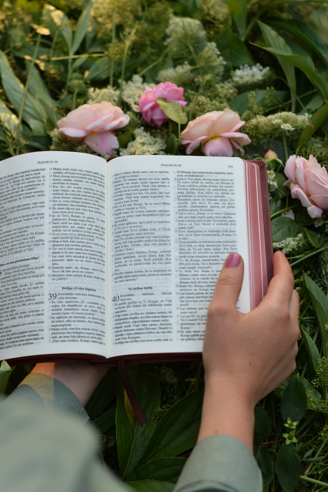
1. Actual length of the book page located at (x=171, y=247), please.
I'd say 21.0 cm.
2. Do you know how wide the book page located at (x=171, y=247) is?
14.8 cm or so.
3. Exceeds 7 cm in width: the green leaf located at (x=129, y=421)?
No
